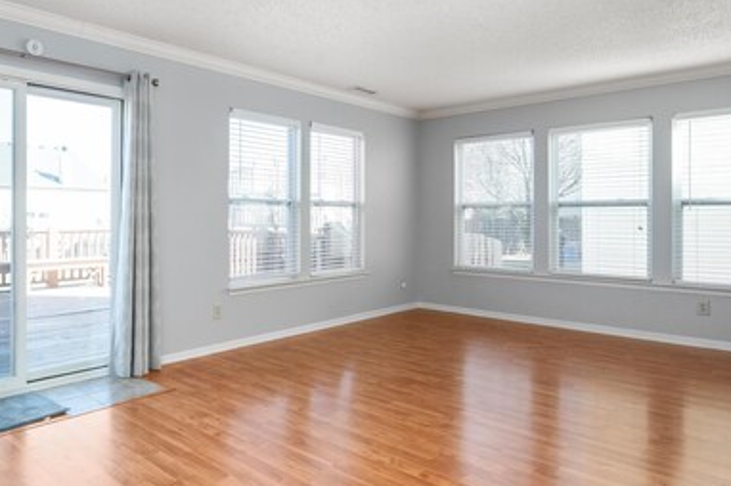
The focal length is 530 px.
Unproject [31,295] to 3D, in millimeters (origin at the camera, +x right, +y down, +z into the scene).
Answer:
(-2450, 393, 3558)

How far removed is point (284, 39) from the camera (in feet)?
13.9

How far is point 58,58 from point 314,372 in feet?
10.4

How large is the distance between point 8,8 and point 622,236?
6.14 metres

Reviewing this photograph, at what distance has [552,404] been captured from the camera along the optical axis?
4001 millimetres

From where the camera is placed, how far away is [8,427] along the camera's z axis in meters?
2.94

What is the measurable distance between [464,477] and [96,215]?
3.16 meters

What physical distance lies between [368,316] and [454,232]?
64.1 inches

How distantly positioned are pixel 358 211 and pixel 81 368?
3.75m

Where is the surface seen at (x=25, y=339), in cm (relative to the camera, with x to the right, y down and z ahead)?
(-244, 70, 349)

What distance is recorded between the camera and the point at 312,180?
19.5ft

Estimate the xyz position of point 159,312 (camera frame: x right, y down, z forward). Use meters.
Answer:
(-1.69, 0.57, 4.15)

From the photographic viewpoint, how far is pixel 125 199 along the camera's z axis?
3.91 m

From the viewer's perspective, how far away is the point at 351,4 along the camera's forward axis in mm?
3585

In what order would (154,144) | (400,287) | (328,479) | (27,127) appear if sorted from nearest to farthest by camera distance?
1. (328,479)
2. (27,127)
3. (154,144)
4. (400,287)

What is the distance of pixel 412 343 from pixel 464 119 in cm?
319

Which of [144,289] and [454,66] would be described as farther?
[454,66]

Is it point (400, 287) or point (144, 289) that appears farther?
point (400, 287)

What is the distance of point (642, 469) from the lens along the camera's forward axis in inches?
121

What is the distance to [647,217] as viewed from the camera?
20.0 ft

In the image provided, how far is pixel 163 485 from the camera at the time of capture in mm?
2483

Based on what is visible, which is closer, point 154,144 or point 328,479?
point 328,479

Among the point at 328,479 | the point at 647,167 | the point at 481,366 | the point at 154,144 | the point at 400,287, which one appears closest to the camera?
the point at 328,479
